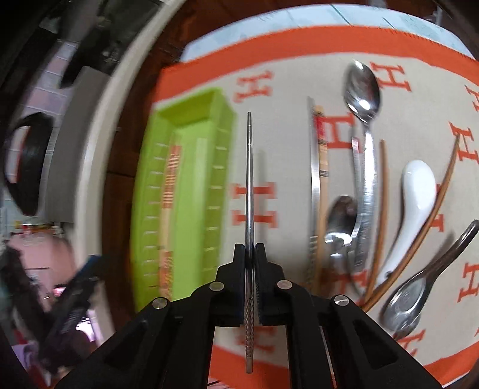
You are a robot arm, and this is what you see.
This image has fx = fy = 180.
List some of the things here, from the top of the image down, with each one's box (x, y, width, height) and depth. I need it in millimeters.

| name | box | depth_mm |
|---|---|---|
| silver metal spoon | [344, 60, 37, 213] | 123 |
| green plastic tray | [131, 88, 104, 222] | 219 |
| wooden chopstick | [311, 106, 17, 189] | 149 |
| silver metal spoon | [325, 195, 32, 67] | 141 |

